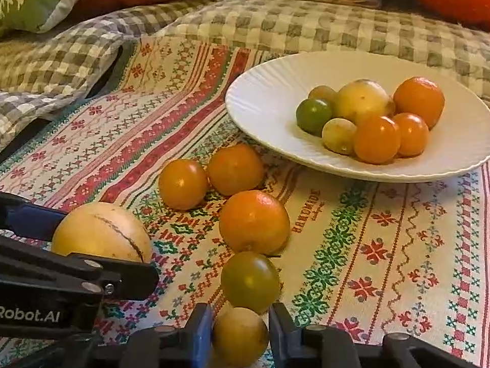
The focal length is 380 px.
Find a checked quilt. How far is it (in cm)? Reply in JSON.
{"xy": [293, 27], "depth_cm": 37.4}
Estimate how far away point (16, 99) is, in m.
0.346
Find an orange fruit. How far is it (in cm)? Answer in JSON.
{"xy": [253, 221], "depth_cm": 20.0}
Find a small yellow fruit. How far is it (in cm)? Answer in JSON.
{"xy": [241, 336], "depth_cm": 12.8}
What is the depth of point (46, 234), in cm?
19.3
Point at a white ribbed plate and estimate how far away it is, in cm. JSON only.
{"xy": [460, 134], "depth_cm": 24.8}
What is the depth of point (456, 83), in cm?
28.5
